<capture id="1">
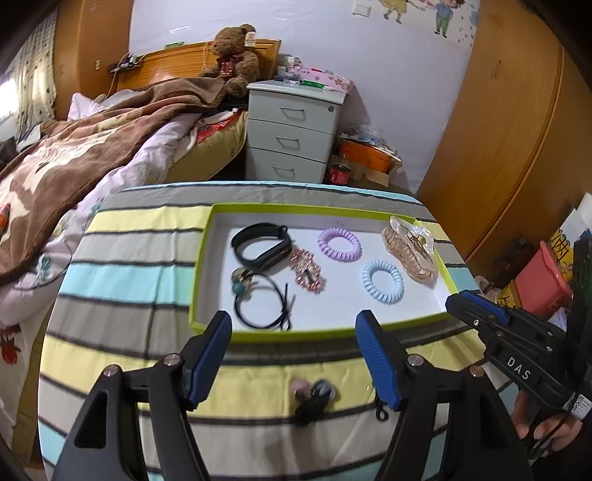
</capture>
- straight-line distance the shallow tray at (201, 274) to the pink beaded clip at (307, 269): 11 cm
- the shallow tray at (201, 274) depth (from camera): 20 cm
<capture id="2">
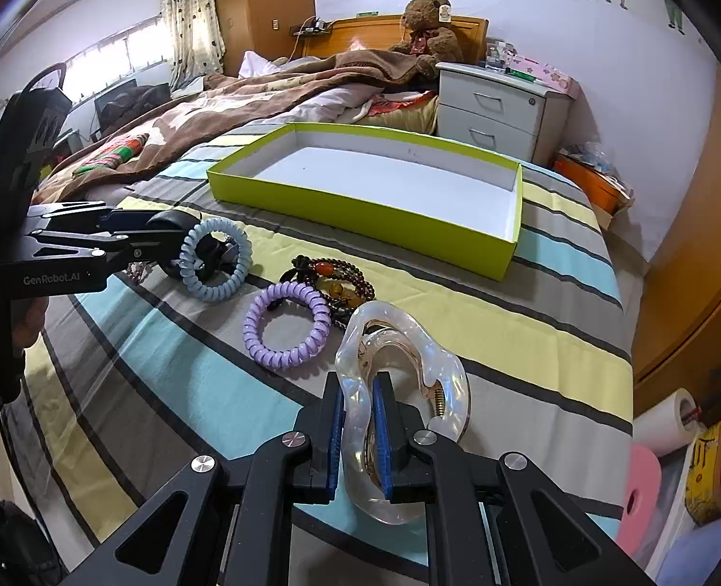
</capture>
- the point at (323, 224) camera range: 23 cm
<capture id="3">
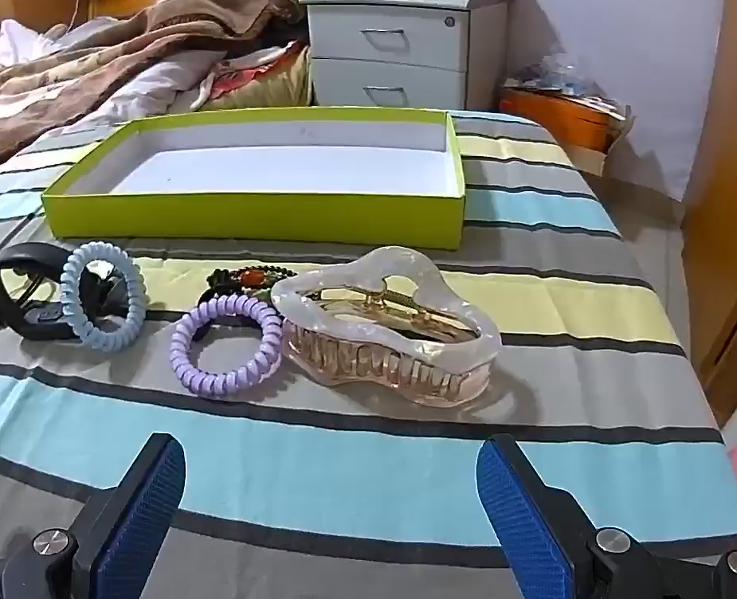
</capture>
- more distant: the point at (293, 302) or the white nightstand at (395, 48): the white nightstand at (395, 48)
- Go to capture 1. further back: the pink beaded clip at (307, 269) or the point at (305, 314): the pink beaded clip at (307, 269)
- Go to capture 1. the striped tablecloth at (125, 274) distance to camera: 20 cm
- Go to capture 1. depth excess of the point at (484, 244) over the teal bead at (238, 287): 38 cm
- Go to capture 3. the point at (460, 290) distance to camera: 25 cm
